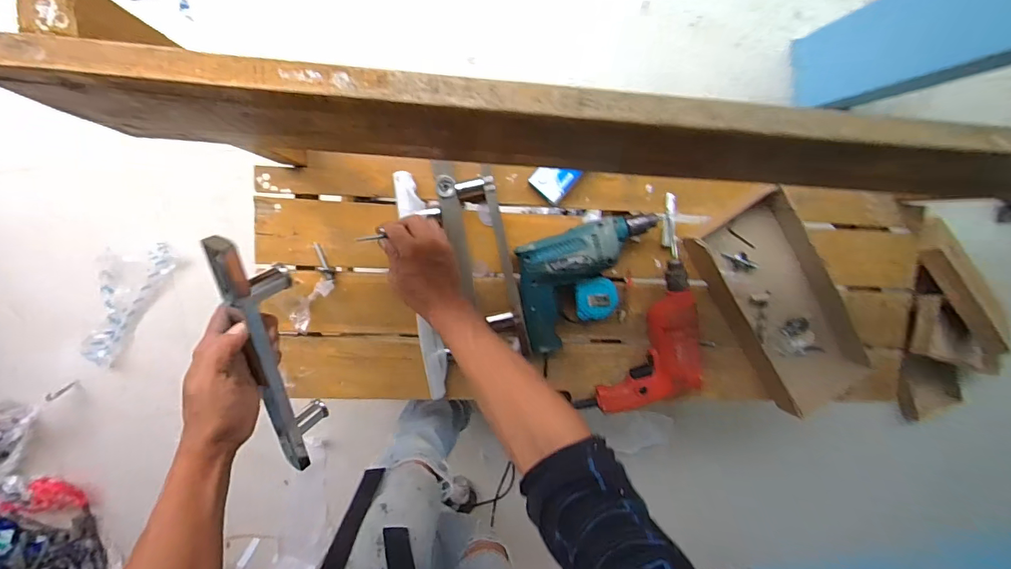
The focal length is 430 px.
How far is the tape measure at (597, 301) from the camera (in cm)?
67.5
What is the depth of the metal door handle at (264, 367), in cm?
47.2
